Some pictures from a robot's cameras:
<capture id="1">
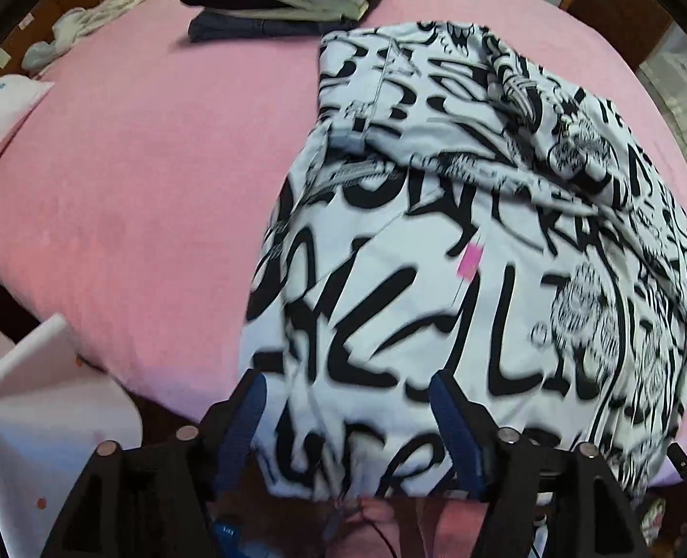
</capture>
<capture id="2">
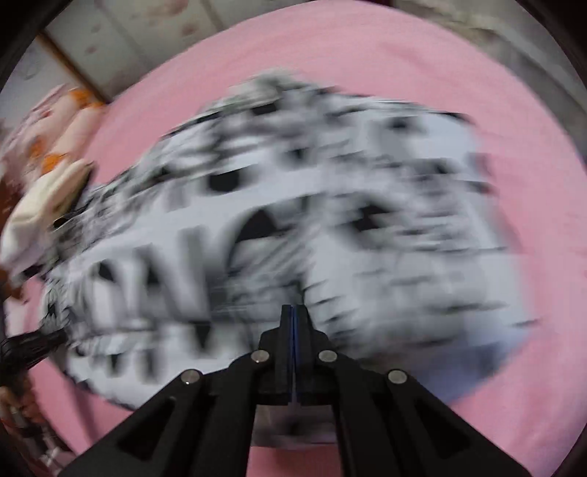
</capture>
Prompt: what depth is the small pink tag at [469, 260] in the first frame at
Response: I'd say 23.0cm.

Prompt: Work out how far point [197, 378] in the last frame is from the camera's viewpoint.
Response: Close to 6.6cm.

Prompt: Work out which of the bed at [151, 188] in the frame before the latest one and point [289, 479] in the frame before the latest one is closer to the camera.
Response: Looks like point [289, 479] in the frame before the latest one.

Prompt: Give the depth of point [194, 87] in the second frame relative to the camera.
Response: Around 36.6cm.

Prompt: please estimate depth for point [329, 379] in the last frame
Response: 7.3cm.

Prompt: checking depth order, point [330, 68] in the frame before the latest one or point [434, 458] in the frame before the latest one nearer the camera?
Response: Point [434, 458] in the frame before the latest one.

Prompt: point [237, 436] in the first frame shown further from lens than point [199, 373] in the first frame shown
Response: no

